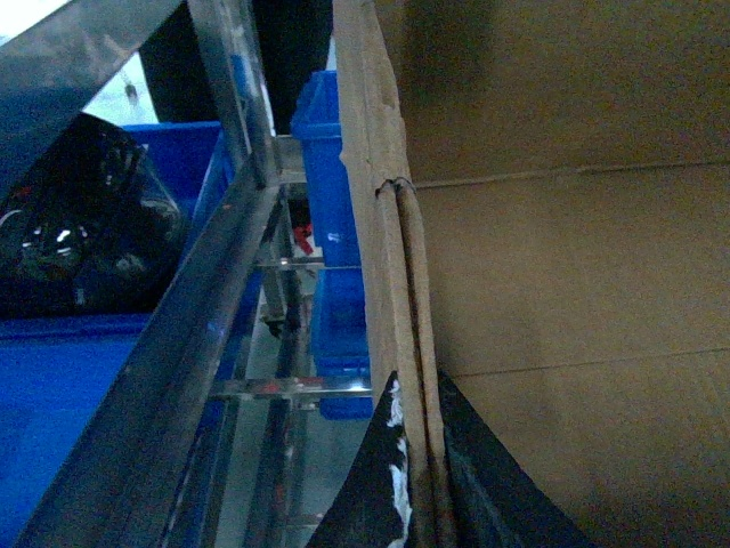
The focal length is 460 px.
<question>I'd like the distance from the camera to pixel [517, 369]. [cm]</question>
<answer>~27.2 centimetres.</answer>
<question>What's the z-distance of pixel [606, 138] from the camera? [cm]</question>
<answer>~30.8 centimetres.</answer>
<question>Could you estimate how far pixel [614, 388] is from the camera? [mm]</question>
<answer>~269 millimetres.</answer>
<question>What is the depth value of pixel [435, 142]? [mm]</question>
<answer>~301 millimetres.</answer>
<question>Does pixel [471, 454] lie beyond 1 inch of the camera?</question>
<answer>Yes.</answer>
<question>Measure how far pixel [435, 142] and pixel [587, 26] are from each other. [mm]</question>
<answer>~104 millimetres.</answer>
